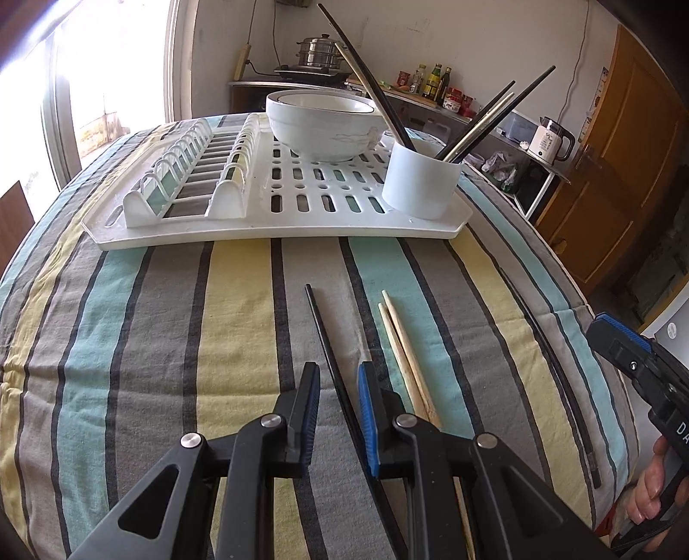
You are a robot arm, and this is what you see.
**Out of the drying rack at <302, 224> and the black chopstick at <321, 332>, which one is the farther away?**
The drying rack

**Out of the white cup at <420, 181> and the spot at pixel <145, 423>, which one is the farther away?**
The white cup at <420, 181>

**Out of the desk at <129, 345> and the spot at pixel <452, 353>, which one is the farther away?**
The spot at pixel <452, 353>

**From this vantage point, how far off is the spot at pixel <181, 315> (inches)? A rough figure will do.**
5in

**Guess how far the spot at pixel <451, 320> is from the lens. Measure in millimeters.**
175mm

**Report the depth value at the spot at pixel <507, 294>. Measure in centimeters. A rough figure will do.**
21cm

